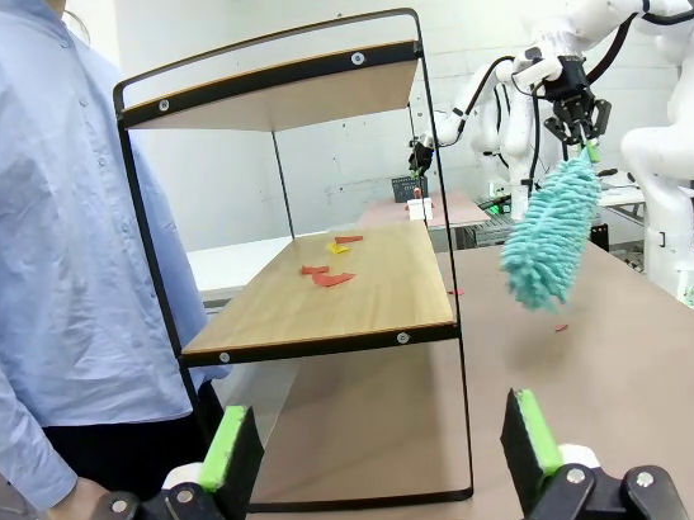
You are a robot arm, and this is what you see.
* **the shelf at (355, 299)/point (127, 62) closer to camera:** shelf at (355, 299)
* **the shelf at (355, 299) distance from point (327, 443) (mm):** 174
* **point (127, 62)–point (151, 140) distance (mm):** 399
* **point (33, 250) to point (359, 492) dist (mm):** 381
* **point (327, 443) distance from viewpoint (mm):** 446
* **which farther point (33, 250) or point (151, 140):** point (151, 140)
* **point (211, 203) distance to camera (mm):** 2589
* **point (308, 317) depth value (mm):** 346
